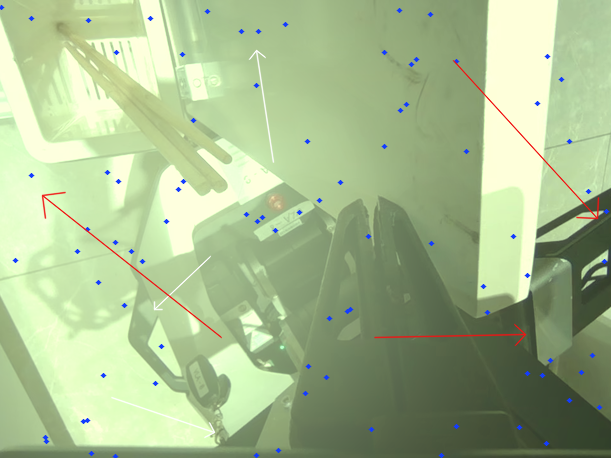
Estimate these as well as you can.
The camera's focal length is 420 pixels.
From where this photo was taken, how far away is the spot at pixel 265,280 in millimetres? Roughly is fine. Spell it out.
seven hundred thirty millimetres
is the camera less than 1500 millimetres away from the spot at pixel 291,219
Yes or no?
yes
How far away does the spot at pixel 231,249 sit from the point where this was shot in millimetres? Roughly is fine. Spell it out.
six hundred eighty-nine millimetres
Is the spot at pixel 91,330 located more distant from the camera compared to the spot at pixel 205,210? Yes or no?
yes
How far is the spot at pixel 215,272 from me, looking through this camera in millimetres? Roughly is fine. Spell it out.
six hundred eighty-nine millimetres
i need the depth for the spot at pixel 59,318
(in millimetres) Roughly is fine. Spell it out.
eight hundred fifty-four millimetres
